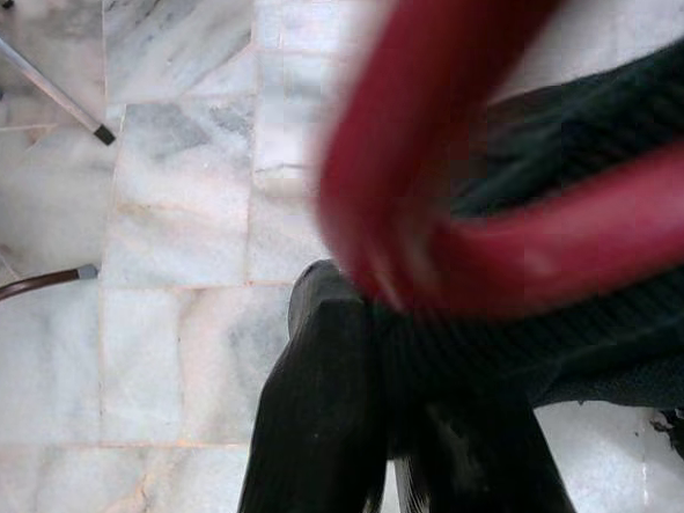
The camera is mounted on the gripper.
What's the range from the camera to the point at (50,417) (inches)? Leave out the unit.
30.7
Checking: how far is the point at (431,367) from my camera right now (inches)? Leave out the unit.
2.8
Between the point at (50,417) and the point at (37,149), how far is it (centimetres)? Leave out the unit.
47.6
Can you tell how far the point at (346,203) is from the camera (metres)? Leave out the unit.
0.125
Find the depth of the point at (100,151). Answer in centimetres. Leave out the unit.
83.6
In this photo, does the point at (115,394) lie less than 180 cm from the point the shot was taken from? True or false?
true
